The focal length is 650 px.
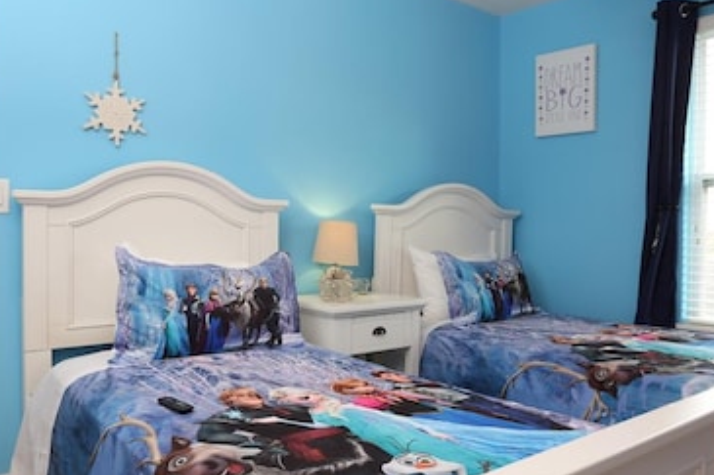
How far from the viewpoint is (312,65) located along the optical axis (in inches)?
130

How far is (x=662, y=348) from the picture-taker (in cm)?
252

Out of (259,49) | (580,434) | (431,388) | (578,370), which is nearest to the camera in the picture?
(580,434)

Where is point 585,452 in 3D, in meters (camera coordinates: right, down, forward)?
(0.37, 0.35, 1.03)

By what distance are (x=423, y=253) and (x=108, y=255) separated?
5.13 feet

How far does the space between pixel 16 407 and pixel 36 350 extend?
0.23 meters

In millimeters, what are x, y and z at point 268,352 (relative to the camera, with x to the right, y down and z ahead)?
(-321, 425, 2404)

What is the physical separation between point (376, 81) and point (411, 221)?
2.60 feet

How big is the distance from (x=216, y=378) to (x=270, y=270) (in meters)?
0.68

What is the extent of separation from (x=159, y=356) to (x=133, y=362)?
9 centimetres

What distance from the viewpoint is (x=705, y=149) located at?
3.25 m

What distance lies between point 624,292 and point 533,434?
7.64ft

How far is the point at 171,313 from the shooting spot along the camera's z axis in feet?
7.59

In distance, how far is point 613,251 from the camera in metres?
3.61

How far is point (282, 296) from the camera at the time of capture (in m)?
2.60

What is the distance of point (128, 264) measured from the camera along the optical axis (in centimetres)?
239

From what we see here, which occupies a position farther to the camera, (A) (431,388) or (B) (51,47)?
(B) (51,47)

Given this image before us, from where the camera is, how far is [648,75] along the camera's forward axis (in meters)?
3.45

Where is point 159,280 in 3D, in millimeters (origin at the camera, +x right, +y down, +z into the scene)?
(-706, 155, 2367)

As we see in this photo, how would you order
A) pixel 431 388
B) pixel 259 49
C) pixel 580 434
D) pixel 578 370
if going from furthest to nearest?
pixel 259 49 → pixel 578 370 → pixel 431 388 → pixel 580 434

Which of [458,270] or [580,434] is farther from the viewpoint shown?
[458,270]

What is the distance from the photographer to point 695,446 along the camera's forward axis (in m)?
1.30

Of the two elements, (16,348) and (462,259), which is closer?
(16,348)
